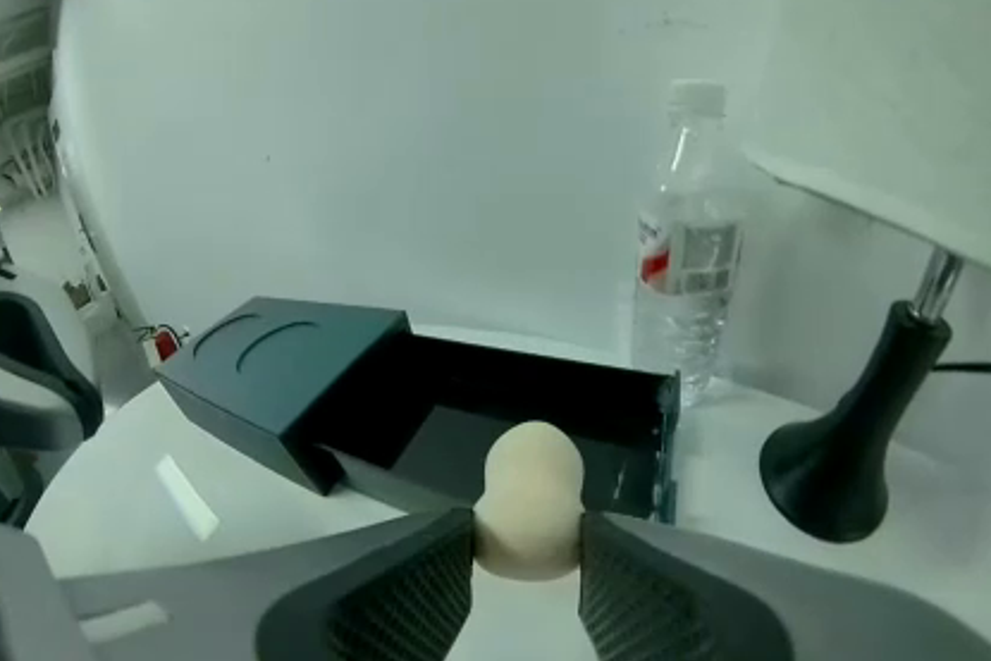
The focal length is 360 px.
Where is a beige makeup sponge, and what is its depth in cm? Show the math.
Position in the image: (533, 495)
Opposite edges: (528, 421), (528, 578)
Span in pixels = 578 − 421 = 157 px
Physical span ≈ 5.5 cm
Depth = focal length × physical span / span in pixels = 360 × 5.5 / 157 = 12.6 cm
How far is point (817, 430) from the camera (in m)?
0.195
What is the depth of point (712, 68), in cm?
18.5
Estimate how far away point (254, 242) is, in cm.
52.4
